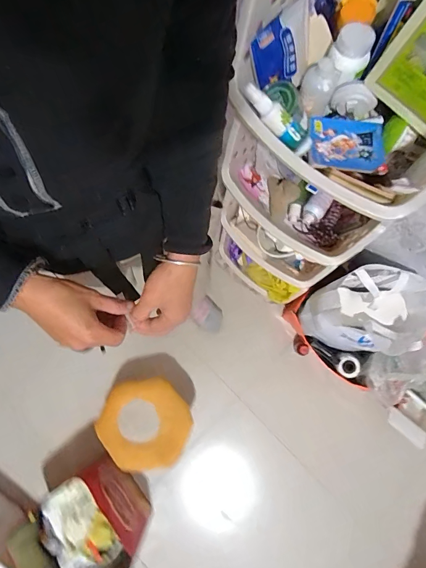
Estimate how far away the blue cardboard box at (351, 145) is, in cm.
48.8
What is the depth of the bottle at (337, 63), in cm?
47.6
